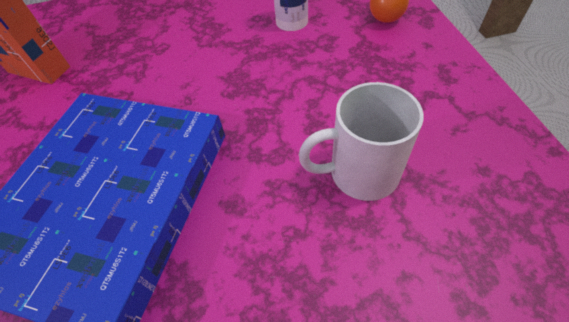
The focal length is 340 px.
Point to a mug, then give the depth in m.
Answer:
(372, 122), 0.368 m

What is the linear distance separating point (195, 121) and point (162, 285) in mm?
175

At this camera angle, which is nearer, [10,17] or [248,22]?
[10,17]

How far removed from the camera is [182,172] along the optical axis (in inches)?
13.82

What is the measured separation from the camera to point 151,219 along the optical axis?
323 mm

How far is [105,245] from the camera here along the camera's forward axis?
1.020 feet

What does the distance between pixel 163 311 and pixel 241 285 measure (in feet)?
0.24

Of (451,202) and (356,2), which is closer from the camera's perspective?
(451,202)

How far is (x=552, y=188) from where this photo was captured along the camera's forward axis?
0.36 metres

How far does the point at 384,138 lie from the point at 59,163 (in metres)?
0.35

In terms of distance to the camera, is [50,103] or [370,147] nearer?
[370,147]

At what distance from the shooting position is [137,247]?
30.8 cm

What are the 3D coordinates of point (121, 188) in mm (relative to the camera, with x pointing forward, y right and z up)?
(345, -163, -28)

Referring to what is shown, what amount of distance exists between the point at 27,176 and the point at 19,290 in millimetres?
124

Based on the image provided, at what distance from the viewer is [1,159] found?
0.43 meters

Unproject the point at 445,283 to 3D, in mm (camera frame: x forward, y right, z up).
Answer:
(311, 145, -110)

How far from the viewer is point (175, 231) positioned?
0.34m

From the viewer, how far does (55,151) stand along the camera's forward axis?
1.243 ft
